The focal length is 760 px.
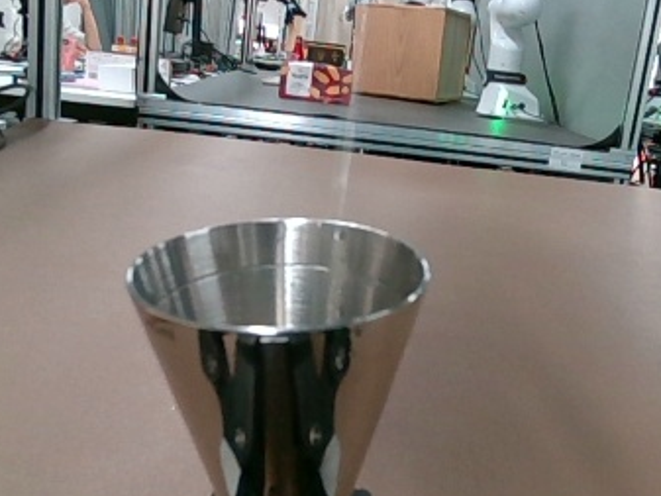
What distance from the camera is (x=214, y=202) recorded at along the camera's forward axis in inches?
30.08

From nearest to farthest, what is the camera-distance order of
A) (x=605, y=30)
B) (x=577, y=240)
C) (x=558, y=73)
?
1. (x=577, y=240)
2. (x=605, y=30)
3. (x=558, y=73)

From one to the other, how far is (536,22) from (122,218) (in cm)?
215.0

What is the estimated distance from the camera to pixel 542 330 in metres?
0.494

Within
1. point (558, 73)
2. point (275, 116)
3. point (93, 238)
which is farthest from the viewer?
point (558, 73)

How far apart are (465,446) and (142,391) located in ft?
0.487

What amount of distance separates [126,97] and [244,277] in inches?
69.43

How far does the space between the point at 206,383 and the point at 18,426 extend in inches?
9.68

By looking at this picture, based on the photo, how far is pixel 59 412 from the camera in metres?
0.324

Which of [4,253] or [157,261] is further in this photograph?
[4,253]

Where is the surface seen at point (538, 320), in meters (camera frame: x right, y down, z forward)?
(0.140, 0.049, 0.511)

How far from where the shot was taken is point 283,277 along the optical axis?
0.418 ft

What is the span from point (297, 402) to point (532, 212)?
2.810 ft

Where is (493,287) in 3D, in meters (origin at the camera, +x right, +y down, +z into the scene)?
(0.124, 0.030, 0.579)

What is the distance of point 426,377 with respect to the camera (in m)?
0.400

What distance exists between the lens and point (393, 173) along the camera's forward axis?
109.5 cm

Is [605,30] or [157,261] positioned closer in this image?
[157,261]

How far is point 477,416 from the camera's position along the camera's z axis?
14.28 inches

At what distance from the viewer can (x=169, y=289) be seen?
120mm

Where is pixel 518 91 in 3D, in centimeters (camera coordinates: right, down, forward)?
(59.2, -49.3, 238.0)

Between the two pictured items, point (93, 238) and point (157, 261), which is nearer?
point (157, 261)

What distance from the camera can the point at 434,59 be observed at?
8.613 feet
